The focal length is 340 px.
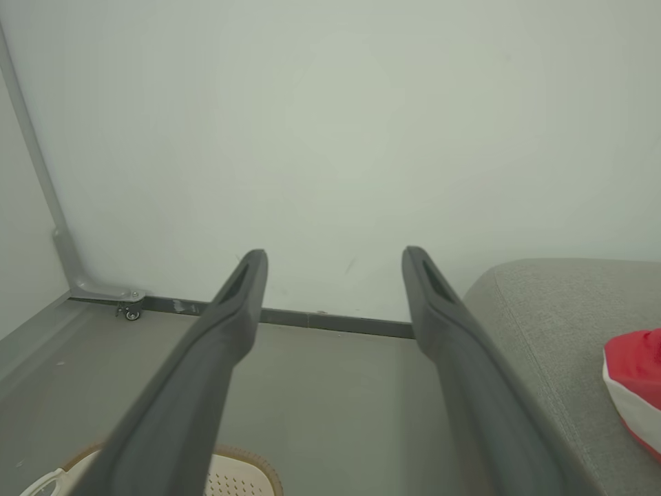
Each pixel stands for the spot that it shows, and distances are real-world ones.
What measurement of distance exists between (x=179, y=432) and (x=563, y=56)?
0.717m

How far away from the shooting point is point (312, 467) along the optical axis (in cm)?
56.8

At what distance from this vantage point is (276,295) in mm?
872

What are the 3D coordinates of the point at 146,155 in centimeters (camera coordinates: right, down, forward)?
(-41.8, -21.1, 76.9)

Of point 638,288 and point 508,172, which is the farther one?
point 508,172

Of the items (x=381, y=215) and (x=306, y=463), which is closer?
(x=306, y=463)

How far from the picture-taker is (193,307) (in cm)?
92.7

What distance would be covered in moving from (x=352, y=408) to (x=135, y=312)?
2.143ft

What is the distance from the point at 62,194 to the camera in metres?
0.852

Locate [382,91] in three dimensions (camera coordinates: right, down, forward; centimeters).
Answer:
(9.3, -27.8, 63.1)

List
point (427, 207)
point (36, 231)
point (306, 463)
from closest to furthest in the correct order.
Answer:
point (306, 463) < point (427, 207) < point (36, 231)

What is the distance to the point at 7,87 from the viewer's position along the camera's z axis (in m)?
0.738

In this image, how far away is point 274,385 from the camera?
726 millimetres

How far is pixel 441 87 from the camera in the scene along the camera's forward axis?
2.003 feet

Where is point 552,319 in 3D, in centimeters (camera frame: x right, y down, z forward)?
(24.6, 7.9, 37.4)

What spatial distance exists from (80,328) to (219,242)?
472 mm

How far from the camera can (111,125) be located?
0.754 m

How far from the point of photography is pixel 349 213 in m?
0.742

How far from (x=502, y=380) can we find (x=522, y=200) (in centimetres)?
69.7

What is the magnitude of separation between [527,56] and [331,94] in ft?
1.068

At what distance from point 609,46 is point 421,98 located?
286mm

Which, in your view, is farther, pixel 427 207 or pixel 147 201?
pixel 147 201

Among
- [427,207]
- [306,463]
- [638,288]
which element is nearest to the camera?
[638,288]
